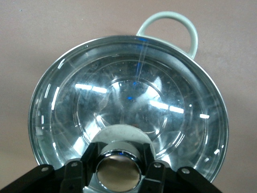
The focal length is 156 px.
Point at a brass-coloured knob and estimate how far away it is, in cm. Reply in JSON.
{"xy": [118, 172], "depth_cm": 13.5}
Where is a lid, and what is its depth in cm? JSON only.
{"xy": [132, 101], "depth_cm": 22.7}
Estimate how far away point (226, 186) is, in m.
0.34
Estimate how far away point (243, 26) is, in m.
0.27
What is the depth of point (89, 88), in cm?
22.2
